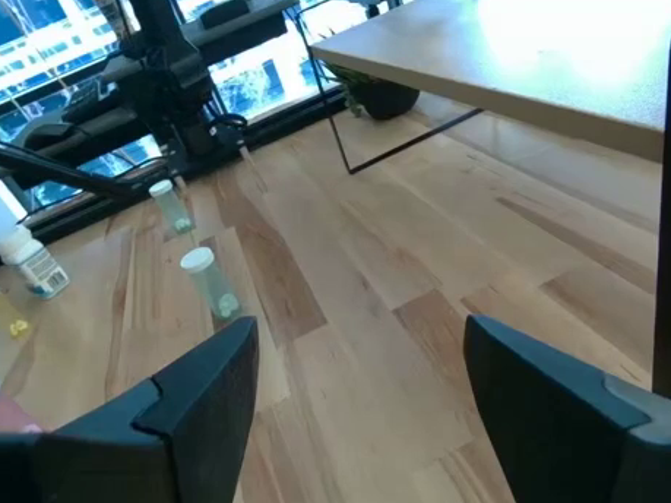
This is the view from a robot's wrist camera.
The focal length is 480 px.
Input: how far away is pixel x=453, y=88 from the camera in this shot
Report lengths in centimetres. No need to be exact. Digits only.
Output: 26
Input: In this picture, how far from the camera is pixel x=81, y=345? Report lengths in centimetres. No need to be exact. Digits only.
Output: 44
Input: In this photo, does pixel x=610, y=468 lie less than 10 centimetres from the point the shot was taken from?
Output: yes
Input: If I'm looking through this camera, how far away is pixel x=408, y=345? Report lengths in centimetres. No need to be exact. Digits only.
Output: 32
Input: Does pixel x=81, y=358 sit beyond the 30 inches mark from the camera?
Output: no
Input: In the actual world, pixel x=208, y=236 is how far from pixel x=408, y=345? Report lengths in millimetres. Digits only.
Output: 308
